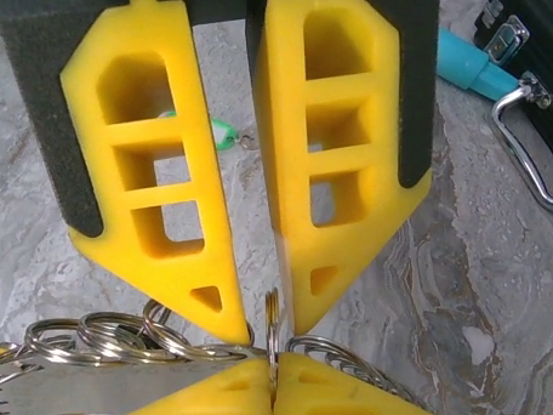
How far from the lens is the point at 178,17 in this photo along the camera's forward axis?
2.71 inches

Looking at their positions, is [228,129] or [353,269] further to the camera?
[228,129]

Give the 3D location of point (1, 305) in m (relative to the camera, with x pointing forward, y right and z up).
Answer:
(0.229, -0.135, -0.048)

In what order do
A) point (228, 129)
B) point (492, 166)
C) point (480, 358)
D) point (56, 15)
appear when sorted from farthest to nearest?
point (492, 166) → point (228, 129) → point (480, 358) → point (56, 15)

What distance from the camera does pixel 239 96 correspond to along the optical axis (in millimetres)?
339

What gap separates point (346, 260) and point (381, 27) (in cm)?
4.0

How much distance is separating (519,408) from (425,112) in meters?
0.238

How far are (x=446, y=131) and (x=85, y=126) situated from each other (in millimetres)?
336

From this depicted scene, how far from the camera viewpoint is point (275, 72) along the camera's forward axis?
7.3 centimetres

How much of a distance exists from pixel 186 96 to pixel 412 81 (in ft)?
0.120

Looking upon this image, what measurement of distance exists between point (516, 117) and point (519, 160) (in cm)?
5.5

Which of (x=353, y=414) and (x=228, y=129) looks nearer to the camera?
(x=353, y=414)

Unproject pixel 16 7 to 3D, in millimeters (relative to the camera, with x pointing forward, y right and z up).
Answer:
(65, -37, 28)

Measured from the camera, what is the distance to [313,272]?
0.088 m

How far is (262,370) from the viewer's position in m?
0.084

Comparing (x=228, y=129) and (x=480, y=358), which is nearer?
(x=480, y=358)

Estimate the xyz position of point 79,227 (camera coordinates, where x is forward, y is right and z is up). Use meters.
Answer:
(0.077, -0.032, -0.003)

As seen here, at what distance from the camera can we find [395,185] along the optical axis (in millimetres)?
83

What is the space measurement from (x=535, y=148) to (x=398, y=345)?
0.215 meters

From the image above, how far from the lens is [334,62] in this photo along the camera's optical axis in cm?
8.3

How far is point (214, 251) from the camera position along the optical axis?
3.20 inches

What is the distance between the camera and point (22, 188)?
0.265 meters

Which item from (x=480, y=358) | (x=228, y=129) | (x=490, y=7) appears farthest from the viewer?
(x=490, y=7)
